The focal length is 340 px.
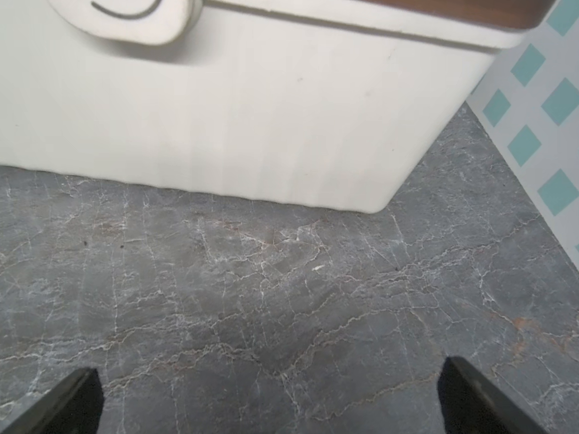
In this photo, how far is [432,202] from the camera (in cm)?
27.1

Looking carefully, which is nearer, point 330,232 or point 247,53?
point 247,53

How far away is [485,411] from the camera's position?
0.08 m

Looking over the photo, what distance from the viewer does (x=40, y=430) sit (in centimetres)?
7.0

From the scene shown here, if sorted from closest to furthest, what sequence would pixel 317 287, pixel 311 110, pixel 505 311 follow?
pixel 311 110 < pixel 317 287 < pixel 505 311

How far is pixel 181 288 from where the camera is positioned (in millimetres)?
185

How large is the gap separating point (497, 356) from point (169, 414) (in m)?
0.18

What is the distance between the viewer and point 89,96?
0.531 feet

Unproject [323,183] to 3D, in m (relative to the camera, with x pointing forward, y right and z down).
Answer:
(0.223, 0.021, -0.021)

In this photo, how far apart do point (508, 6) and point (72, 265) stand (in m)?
0.23

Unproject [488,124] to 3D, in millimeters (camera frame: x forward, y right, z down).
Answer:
(412, 231, -102)

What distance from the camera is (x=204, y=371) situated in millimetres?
164

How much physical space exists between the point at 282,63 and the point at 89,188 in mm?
147

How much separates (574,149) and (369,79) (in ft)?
0.83

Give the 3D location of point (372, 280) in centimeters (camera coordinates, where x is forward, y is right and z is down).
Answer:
(21.7, 5.1, 3.6)

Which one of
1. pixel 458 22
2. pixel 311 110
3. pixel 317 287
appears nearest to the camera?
pixel 458 22

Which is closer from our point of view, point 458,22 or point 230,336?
point 458,22

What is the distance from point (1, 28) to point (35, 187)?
0.10 m

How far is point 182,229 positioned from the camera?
0.676 ft

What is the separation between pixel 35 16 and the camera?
13.0 cm

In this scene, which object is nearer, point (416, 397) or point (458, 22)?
point (458, 22)

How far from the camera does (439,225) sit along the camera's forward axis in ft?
0.85

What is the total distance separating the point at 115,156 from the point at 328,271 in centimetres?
14.6
